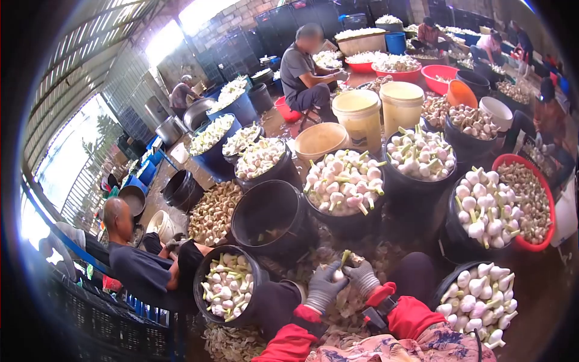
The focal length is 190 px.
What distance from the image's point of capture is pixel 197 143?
163.9 cm

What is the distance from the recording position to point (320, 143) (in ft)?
4.135

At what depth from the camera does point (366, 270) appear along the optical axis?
429mm

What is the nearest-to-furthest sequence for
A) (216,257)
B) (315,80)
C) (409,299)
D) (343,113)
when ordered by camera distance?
(409,299), (216,257), (343,113), (315,80)

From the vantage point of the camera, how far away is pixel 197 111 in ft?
7.528

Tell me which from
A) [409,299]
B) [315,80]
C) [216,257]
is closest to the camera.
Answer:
[409,299]

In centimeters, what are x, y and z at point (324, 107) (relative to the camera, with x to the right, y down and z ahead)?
(14.2, -62.8, 138.9)

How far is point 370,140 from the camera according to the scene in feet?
4.070

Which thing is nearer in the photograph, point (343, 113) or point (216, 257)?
point (216, 257)

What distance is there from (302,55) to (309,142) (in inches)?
30.82

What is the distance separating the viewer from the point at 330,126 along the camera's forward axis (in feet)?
3.705

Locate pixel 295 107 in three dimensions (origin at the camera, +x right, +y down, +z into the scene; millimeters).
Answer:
(-105, -716, 1594)

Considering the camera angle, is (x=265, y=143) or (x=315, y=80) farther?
(x=315, y=80)

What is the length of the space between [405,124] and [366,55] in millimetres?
2178

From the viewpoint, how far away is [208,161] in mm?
1592

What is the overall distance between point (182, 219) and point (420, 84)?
3.548 meters

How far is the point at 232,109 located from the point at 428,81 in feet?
7.817

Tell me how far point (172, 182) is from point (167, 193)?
0.121m

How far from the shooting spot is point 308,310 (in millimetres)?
373

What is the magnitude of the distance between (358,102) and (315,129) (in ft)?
1.328

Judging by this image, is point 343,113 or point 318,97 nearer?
point 343,113

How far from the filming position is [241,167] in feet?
3.495

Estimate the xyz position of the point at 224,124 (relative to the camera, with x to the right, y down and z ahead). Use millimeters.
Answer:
(-799, -605, 1625)
